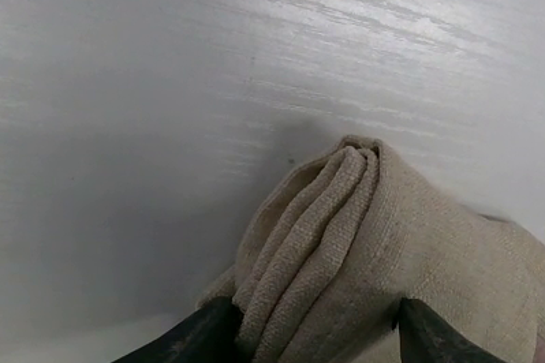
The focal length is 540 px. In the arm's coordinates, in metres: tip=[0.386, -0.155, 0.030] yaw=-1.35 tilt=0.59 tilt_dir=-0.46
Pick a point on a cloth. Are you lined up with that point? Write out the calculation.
Cloth: at (355, 234)
Spot straight below the gripper: (318, 307)
Offset right in the picture ≈ 0.007 m
Offset up in the picture ≈ 0.025 m
Picture right, in the arm's axes = (cos(yaw), sin(yaw)) = (cos(-1.35), sin(-1.35)) = (0.219, -0.976)
Picture up, in the arm's axes = (-sin(yaw), cos(yaw)) = (0.976, 0.219)
Move = offset right × picture right + offset up × picture up = 0.007 × (0.219, -0.976) + 0.025 × (0.976, 0.219) = (0.026, -0.001) m
New position = tip + move = (0.386, -0.155) + (0.026, -0.001) = (0.412, -0.156) m
Distance to move = √(0.026² + (-0.001)²) = 0.026 m
Lined up (within 0.02 m)? 0.026 ≥ 0.02, so no
